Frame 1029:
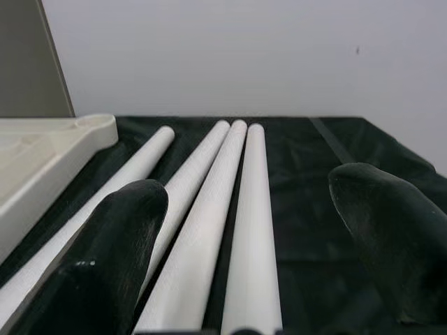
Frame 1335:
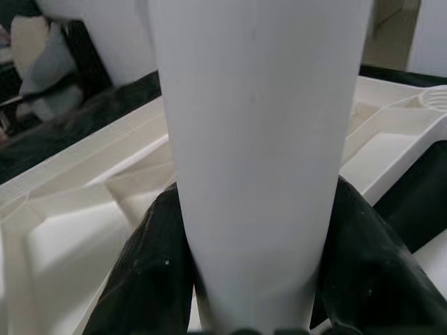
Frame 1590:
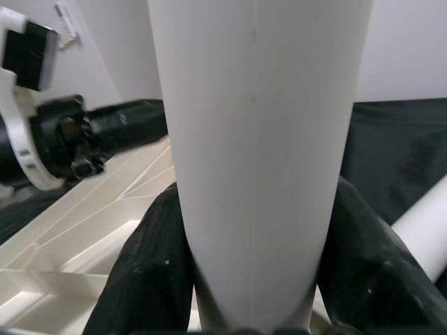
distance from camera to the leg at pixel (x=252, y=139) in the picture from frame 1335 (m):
0.051
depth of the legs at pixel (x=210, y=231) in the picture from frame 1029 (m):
0.234
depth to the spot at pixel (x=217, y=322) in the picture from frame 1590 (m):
0.070
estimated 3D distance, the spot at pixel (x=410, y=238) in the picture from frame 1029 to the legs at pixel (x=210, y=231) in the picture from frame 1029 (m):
0.183
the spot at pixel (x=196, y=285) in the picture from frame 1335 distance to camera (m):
0.069
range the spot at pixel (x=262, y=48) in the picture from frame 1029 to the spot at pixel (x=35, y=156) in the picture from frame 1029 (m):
0.377
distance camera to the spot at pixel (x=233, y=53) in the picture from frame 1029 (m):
0.481
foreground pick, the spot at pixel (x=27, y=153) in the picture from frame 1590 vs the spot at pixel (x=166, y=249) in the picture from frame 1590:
spot at pixel (x=166, y=249) in the picture from frame 1590
